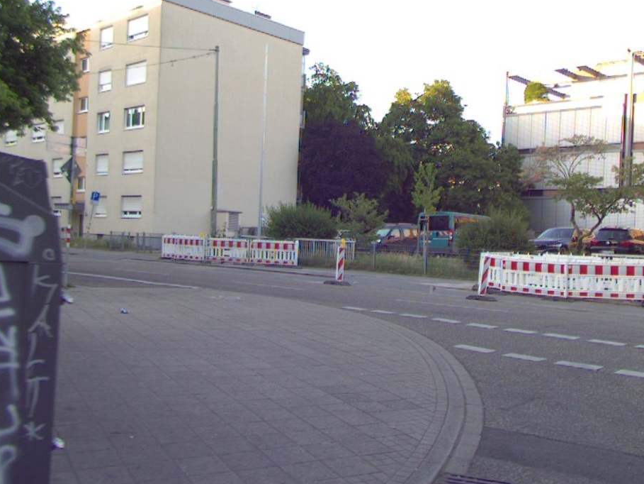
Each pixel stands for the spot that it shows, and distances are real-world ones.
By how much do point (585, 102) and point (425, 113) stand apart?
45.9 feet

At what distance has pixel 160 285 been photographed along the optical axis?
14.7m

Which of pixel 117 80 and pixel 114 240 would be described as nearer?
pixel 114 240

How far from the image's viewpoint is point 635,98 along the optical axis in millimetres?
58742

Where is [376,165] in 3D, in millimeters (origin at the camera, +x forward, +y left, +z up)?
(52041, -4090, 5514)

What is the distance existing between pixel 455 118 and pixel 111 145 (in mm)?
30917

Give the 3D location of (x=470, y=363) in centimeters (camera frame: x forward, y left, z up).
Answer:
(763, -163, -128)

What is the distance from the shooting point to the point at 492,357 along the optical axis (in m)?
7.98

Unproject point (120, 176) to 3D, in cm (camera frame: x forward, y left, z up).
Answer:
(4569, 1318, 415)

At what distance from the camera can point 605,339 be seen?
369 inches

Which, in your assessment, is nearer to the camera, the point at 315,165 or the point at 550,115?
the point at 315,165

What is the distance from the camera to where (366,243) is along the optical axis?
1288 inches

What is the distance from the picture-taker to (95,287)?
13.8 m

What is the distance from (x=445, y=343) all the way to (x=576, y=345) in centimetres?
167

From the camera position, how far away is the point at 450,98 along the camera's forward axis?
65977mm

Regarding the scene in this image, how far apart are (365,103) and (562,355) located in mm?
53461

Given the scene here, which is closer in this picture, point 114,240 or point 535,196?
point 114,240

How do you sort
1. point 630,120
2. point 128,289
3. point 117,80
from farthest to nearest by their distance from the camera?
point 630,120, point 117,80, point 128,289

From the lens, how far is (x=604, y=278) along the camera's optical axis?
1915 cm

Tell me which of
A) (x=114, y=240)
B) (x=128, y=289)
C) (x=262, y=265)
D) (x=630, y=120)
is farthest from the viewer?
(x=630, y=120)

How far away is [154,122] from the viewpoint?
43.2m

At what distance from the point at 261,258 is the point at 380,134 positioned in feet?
93.8

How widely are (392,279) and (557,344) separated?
1368 centimetres
